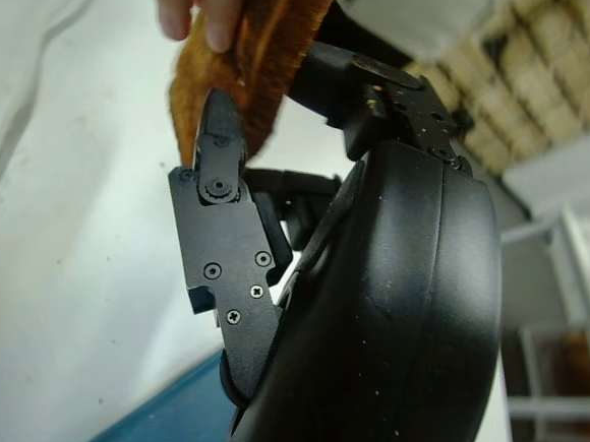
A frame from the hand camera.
How far are the point at (100, 69) and the point at (520, 104) from each other?
a: 8.25 metres b: 1.77 metres c: 17.81 metres d: 3.82 metres
Answer: d
Depth comparison between the point at (520, 104) and the point at (563, 51): which is farther?
a: the point at (520, 104) b: the point at (563, 51)
Answer: a
Is the gap between the camera and the point at (0, 165) smaller than 0.089 metres?
a: Yes b: No
Answer: b
how far is it the point at (0, 165) to the point at (519, 309)
a: 3.13 metres b: 6.75 metres c: 2.13 metres d: 4.60 metres
Answer: a
